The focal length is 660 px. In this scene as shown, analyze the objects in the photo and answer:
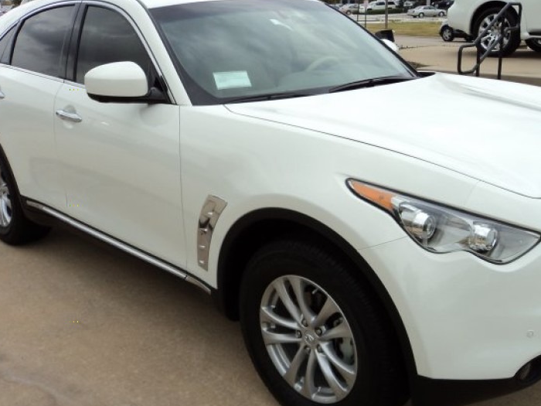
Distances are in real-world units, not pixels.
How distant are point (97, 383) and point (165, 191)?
94 cm

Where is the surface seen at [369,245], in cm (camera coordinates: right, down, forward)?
(32, 14, 211)

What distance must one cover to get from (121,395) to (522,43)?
43.9 ft

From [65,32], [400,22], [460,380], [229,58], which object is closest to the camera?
[460,380]

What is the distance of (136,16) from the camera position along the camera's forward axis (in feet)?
10.8

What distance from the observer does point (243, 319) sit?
2761mm

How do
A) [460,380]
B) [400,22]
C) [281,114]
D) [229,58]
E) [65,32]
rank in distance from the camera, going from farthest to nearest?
[400,22], [65,32], [229,58], [281,114], [460,380]

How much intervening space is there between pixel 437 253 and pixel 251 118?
1015mm

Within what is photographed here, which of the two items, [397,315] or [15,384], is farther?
[15,384]

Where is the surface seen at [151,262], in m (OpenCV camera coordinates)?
(-0.57, 0.29, 3.22)

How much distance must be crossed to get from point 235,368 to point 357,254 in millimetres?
1236

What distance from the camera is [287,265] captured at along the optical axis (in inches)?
96.1

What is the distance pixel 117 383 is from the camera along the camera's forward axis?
3028 millimetres

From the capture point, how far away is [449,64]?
415 inches

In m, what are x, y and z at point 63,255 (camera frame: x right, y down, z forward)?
(-1.42, 0.36, 4.60)

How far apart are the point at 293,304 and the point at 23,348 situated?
1.62 m

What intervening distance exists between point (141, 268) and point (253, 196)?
1.95 m

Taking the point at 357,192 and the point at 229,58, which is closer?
the point at 357,192

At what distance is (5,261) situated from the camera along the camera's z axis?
454 centimetres

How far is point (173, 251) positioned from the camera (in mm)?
3058

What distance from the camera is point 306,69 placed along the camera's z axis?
10.7 feet

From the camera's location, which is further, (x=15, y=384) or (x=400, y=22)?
(x=400, y=22)

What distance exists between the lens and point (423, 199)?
6.78ft
